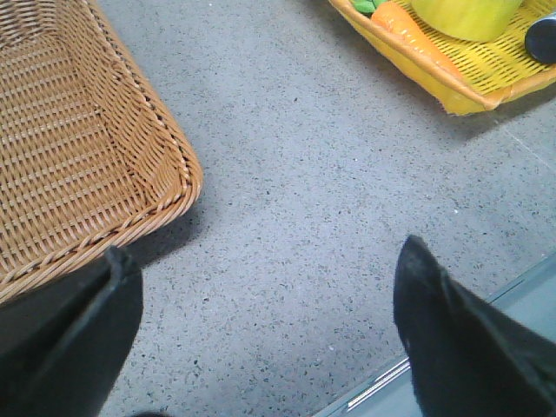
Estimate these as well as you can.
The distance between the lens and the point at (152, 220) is 263 millimetres.
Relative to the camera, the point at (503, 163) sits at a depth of 381 millimetres.
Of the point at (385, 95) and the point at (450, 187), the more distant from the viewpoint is the point at (385, 95).
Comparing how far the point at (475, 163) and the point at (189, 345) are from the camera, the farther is the point at (475, 163).
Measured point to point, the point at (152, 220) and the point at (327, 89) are 244 millimetres apart.
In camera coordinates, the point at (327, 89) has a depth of 432 millimetres.
